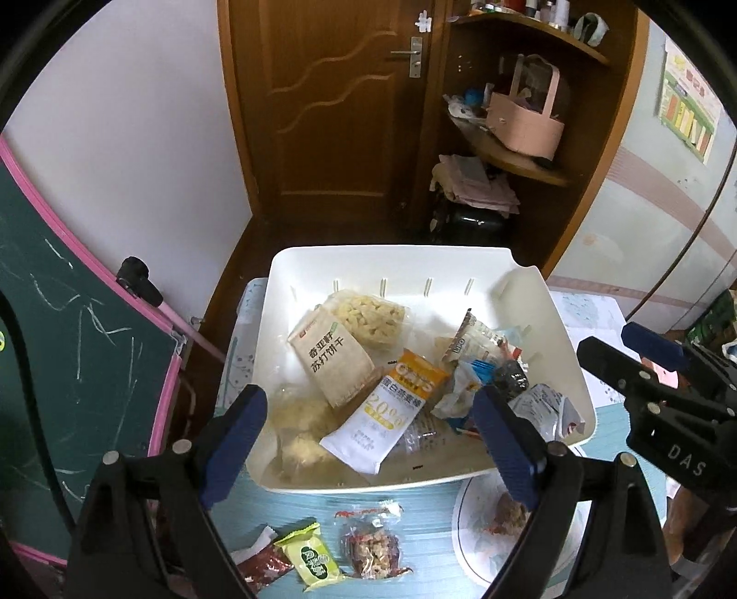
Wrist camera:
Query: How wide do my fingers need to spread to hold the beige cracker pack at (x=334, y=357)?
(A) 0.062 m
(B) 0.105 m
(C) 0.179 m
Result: A
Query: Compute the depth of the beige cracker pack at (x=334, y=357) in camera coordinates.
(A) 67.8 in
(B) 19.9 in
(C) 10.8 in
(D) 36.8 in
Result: C
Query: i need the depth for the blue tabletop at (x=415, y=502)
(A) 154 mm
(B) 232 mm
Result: B
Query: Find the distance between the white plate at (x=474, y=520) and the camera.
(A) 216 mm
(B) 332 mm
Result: A
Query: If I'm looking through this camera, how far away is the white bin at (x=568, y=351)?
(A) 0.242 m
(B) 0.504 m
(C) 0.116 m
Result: A
